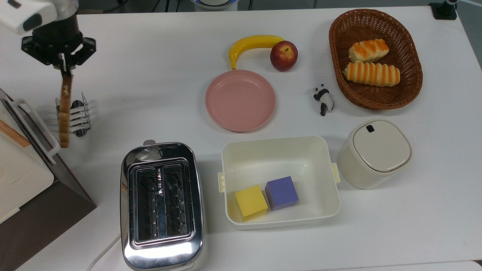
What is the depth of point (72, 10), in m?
0.549
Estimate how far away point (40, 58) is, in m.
0.638
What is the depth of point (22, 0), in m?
0.498
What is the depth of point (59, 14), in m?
0.533
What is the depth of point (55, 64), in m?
0.658
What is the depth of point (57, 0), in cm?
51.2
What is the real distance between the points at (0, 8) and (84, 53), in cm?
17.1
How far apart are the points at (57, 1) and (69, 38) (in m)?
0.089
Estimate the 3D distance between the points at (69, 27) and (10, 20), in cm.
9.7
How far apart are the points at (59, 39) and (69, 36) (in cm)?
1.7
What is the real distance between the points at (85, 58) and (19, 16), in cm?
17.6
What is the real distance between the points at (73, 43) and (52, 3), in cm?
12.3
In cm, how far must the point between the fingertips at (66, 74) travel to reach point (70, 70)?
2.3
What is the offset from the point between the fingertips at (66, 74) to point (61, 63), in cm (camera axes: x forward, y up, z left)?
-2.8, 1.7, -0.5
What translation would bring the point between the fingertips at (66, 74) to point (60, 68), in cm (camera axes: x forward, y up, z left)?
-3.3, 0.6, -0.4
